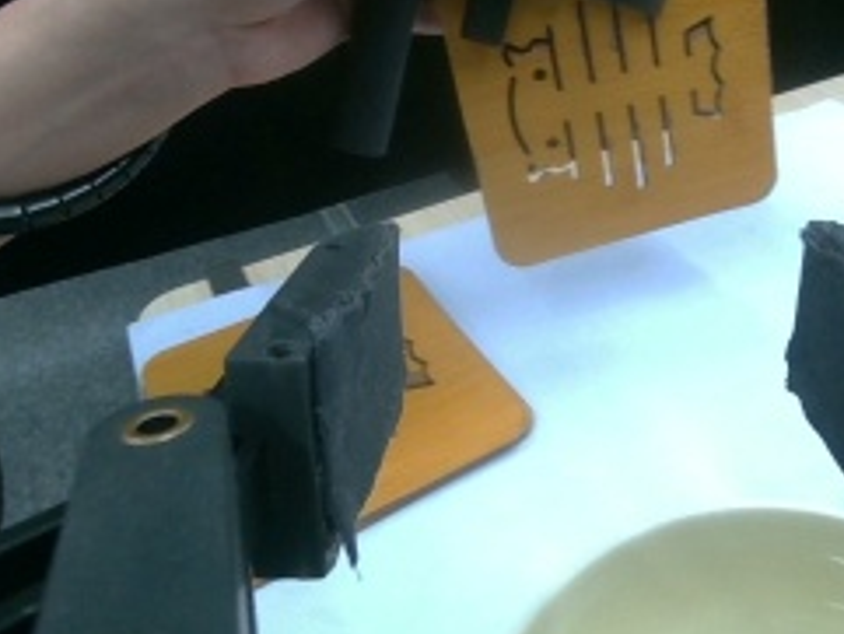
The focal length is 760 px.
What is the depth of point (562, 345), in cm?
37.7
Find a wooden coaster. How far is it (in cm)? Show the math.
Pixel: (618, 96)
Opposite edges: (464, 118), (766, 43)
Size in pixels = √((766 − 464)² + (118 − 43)²) = 311 px
Physical size ≈ 13.8 cm
Distance from the camera = focal length × physical size ÷ size in pixels = 760 × 13.8 ÷ 311 = 33.7 cm
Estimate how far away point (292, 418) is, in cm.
6.8
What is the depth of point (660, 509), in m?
0.300
